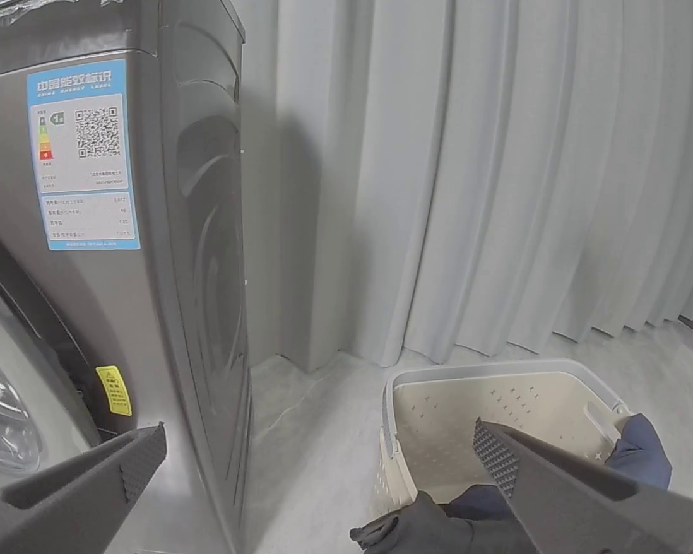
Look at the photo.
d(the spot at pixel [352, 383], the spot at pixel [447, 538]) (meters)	0.678
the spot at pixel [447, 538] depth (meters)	0.256
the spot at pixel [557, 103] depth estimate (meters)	0.715
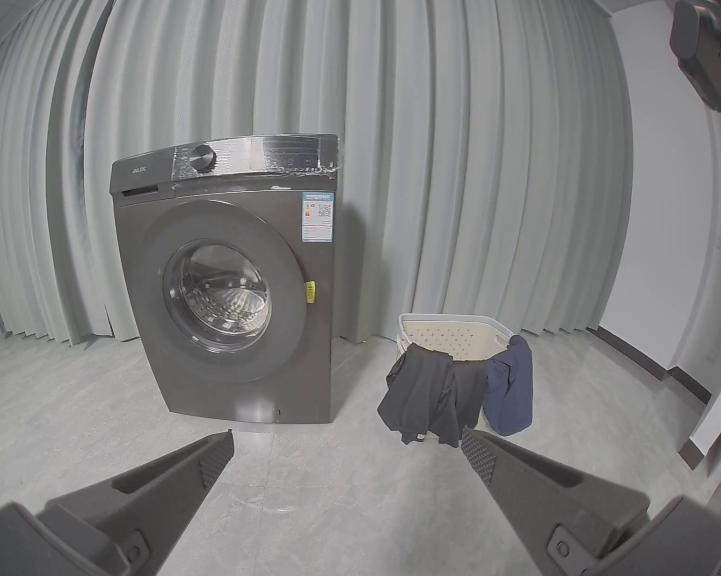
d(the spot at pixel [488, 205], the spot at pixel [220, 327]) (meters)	1.272
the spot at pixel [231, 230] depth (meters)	0.480
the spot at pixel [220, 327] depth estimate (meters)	0.649
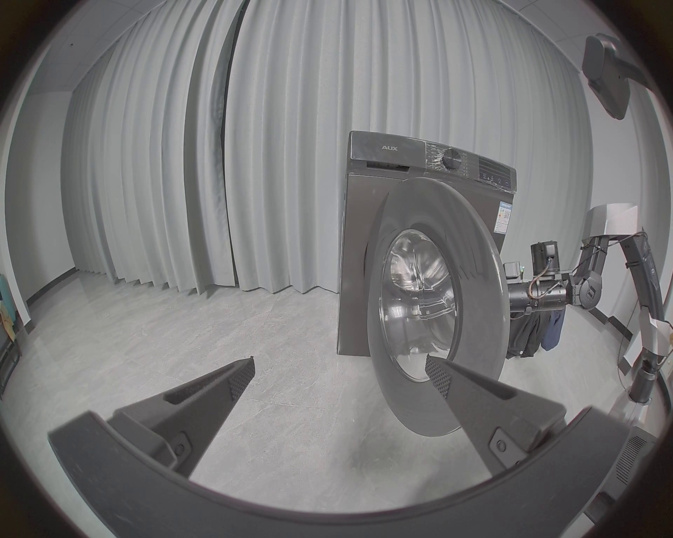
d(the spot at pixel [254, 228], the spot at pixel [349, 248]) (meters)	0.770
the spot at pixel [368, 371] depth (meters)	0.691
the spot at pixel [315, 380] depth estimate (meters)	0.644
